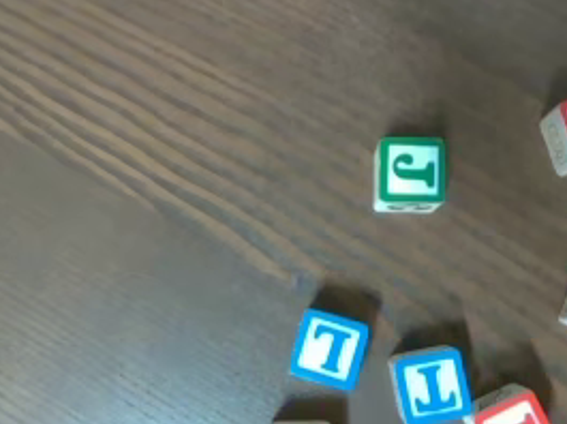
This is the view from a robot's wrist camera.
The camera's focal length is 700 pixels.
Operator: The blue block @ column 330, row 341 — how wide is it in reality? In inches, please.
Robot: 1.2 inches
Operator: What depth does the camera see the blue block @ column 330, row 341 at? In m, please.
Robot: 0.311 meters
